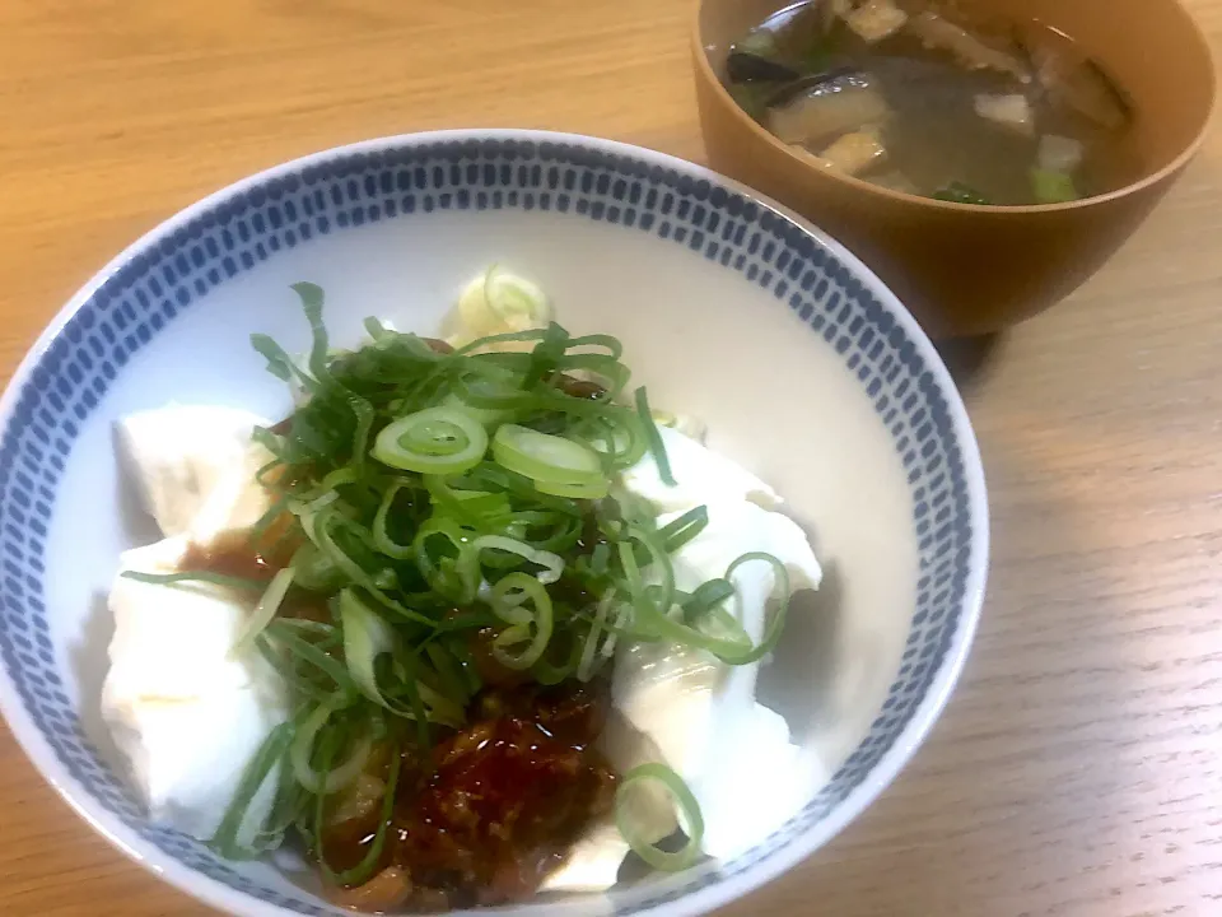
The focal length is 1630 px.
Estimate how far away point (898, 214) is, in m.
0.275
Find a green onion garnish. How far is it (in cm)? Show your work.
Location: (684, 810)
Opposite edges: (637, 767), (684, 869)
Size in the image = sqrt((684 - 637)^2 + (869 - 767)^2) = 112 px
True size ≈ 1.6 cm
Distance from the camera = focal length * true size / size in the image = 1630 * 1.6 / 112 = 23.3 cm
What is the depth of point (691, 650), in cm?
24.3
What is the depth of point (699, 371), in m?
0.296
